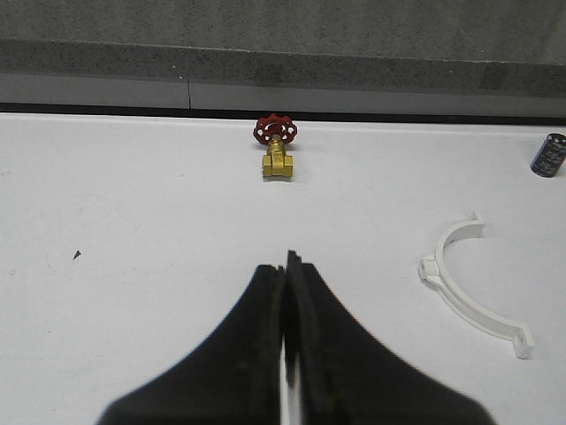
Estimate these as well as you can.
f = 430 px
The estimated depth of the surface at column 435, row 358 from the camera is 34.7 centimetres.
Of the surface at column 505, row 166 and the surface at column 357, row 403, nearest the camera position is the surface at column 357, row 403.
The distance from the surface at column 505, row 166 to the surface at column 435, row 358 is 30.3 centimetres.
